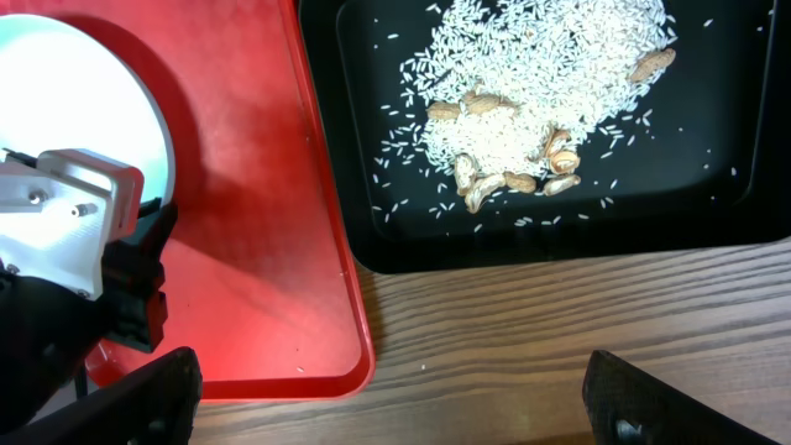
side-to-side offset of the black tray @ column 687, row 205 from fingertips -> That's 0.193 m right.
How far should I advance the hand so its fingertips are level with the black tray? -> Estimated 0.171 m.
